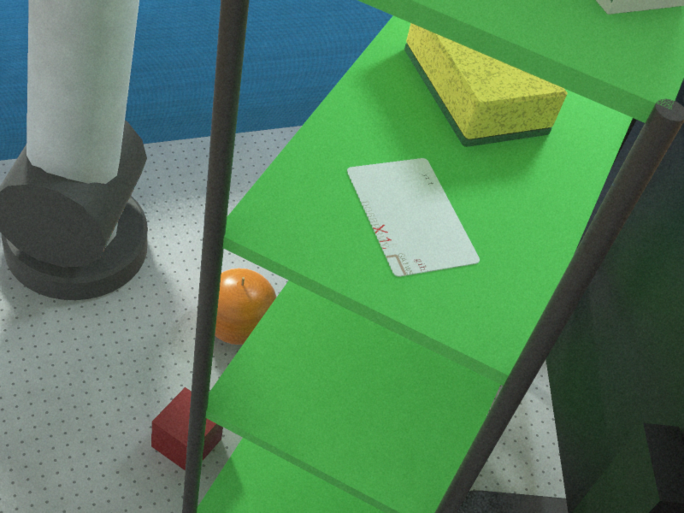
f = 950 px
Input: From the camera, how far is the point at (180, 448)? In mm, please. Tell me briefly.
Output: Maybe 824 mm.
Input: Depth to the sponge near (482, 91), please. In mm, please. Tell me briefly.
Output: 585 mm or so.
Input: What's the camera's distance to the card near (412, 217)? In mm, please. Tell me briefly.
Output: It's 556 mm away.
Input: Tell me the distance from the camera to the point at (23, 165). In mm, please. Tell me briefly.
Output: 863 mm, roughly.
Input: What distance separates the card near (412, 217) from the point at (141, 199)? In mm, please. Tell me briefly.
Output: approx 558 mm
